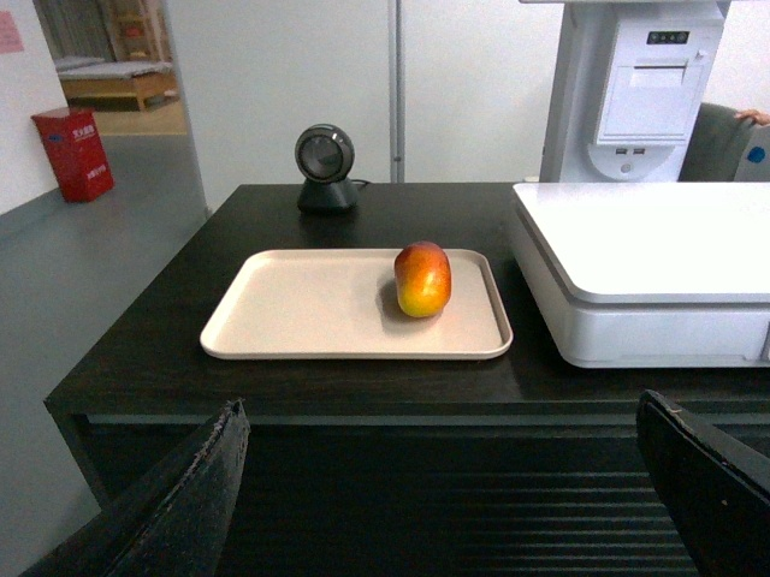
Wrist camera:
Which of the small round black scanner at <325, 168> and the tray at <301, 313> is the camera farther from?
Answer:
small round black scanner
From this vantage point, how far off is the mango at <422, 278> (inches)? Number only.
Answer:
19.2
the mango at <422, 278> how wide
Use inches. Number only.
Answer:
2.3
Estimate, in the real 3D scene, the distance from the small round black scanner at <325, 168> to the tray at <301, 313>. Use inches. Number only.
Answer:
12.5
